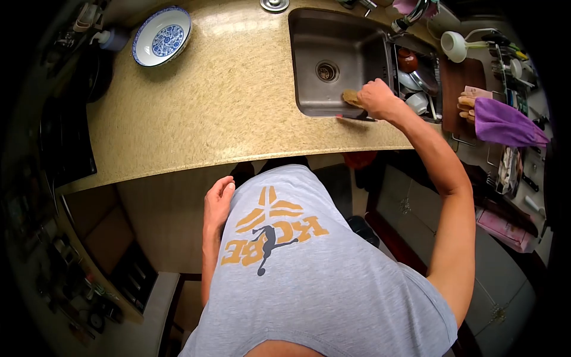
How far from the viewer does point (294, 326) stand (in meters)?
0.15

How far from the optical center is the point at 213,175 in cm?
128.4

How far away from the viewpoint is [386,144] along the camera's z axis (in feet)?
1.85

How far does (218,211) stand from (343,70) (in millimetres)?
764

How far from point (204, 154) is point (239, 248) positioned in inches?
13.58

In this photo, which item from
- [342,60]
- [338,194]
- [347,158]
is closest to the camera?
[342,60]

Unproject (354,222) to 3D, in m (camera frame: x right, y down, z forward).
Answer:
(0.659, 0.332, 1.483)

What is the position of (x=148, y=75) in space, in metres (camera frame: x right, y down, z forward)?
(-0.411, -0.344, 0.392)

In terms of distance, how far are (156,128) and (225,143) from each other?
241 millimetres

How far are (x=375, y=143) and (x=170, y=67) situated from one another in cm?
71.2

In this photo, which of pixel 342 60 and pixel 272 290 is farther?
pixel 342 60

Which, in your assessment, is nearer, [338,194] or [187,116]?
[187,116]

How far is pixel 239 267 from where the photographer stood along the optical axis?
0.26 meters

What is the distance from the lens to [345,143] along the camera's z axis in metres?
0.56

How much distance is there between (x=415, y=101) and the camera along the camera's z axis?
54.7 cm

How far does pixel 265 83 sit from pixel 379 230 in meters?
1.50

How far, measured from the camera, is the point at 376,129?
1.777ft

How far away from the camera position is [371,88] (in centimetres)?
32.3

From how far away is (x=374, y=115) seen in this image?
1.072ft

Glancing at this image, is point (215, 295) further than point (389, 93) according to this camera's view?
No

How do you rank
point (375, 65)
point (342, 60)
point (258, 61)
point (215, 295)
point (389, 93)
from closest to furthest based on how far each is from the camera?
point (215, 295), point (389, 93), point (258, 61), point (375, 65), point (342, 60)

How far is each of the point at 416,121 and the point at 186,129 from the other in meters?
0.59

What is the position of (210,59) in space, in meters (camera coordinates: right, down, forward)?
(-0.198, -0.359, 0.412)
